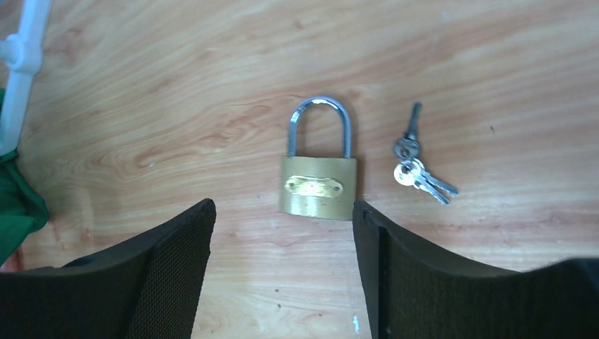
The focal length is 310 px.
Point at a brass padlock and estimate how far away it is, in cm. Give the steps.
Position in the image: (317, 191)
Edges: (287, 155), (355, 160)
Apparent size = sqrt((355 - 287)**2 + (160 - 155)**2) = 68 px
Physical size ~ 5.8 cm
Depth = focal length * physical size / apparent size = 310 * 5.8 / 68 = 26.4 cm
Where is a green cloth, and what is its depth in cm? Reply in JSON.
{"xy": [30, 220], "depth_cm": 37.5}
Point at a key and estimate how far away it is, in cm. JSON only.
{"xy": [406, 147], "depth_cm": 22.7}
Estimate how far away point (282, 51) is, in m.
0.276
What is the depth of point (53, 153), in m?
0.479
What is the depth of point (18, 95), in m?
0.497
